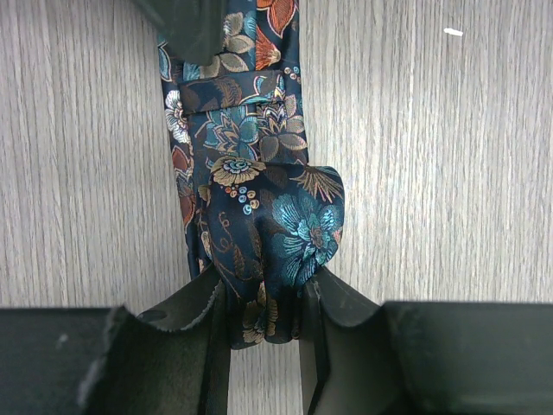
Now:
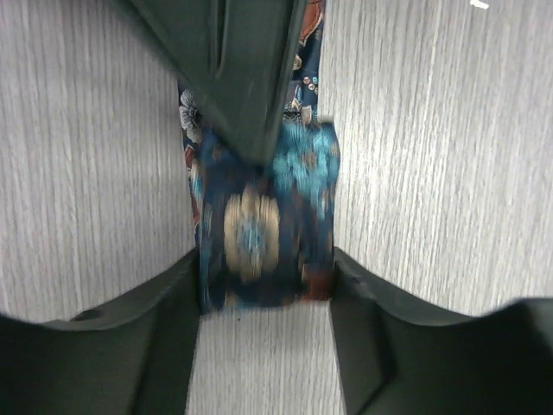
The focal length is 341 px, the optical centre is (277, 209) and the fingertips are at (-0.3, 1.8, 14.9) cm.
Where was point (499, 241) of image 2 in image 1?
[501, 269]
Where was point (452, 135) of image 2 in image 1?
[438, 161]
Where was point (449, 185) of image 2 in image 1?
[440, 212]
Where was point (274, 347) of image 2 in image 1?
[267, 389]
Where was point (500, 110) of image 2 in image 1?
[487, 133]
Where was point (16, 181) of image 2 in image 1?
[8, 227]
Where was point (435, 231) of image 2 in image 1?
[429, 260]
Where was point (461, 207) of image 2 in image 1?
[455, 234]
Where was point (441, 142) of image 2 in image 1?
[427, 168]
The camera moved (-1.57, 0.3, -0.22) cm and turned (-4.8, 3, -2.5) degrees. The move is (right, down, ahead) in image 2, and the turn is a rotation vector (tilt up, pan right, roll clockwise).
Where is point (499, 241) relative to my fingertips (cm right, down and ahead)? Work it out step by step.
Same point in image 1: (501, 269)
Lens distortion: small
With the camera's turn undone = (501, 269) rotated by (4.8, -3, 2.5) degrees = (472, 247)
Disparity in x = 472 − 499 = -27 px
Pixels from centre = 472 − 277 = 195 px
Depth = (focal length × move right − pixels from centre × move ahead) / disparity = (341 × (-1.57) − 195 × (-0.22)) / (-27) = (-535.37 − (-42.9)) / (-27) = -492.47 / (-27) = 18.2 cm
Right of the camera ≈ 12.1 cm
Down from the camera ≈ 1.7 cm
From the fingertips = (right, down, depth) − fingertips = (12.1, 1.7, 18.2) − (-0.3, 1.8, 14.9) = (12.4, -0.1, 3.3) cm
Between the fingers? no
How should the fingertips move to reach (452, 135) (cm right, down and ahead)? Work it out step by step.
Same point in image 1: (438, 161)
Lens distortion: small
With the camera's turn undone = (438, 161) rotated by (4.8, -3, 2.5) degrees = (421, 140)
Disparity in x = 421 − 452 = -31 px
Pixels from centre = 421 − 277 = 144 px
Depth = (focal length × move right − pixels from centre × move ahead) / disparity = (341 × (-1.57) − 144 × (-0.22)) / (-31) = (-535.37 − (-31.68)) / (-31) = -503.69 / (-31) = 16.2 cm
Right of the camera = (x − centre x) × depth / focal length = (452 − 277) × 16.2 / 341 = 8.3 cm
Down from the camera = (y − centre y) × depth / focal length = (135 − 209) × 16.2 / 341 = -3.5 cm
From the fingertips = (right, down, depth) − fingertips = (8.3, -3.5, 16.2) − (-0.3, 1.8, 14.9) = (8.6, -5.3, 1.3) cm
Between the fingers? no
